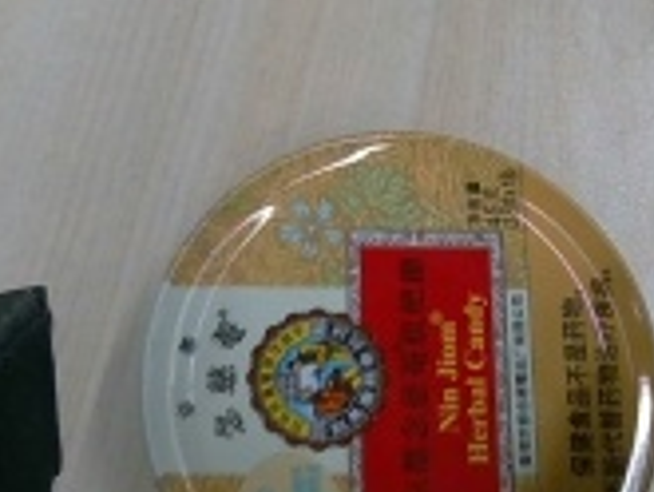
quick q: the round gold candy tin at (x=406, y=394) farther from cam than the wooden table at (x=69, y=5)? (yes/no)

No.

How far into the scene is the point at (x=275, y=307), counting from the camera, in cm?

Approximately 12 cm.

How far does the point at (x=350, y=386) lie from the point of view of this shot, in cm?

The camera is 11 cm from the point at (x=350, y=386).

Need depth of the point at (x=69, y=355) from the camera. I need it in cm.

Maybe 14 cm.

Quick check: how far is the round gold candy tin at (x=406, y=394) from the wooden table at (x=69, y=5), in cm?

That's roughly 9 cm.

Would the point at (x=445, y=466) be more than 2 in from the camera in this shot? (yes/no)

Yes.

